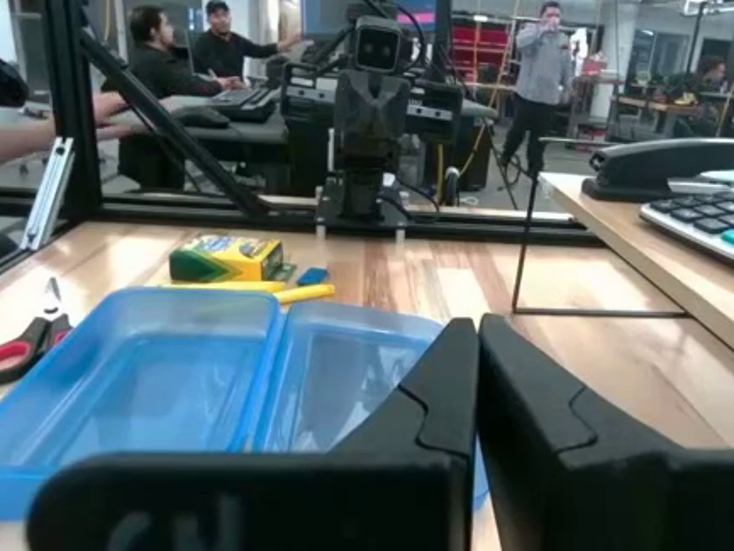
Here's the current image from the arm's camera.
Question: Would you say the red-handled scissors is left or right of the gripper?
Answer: Horizontally, the red-handled scissors is offset from the gripper to the left.

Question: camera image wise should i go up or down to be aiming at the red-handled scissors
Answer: In this camera frame, the fingers aim at the red-handled scissors once they move down.

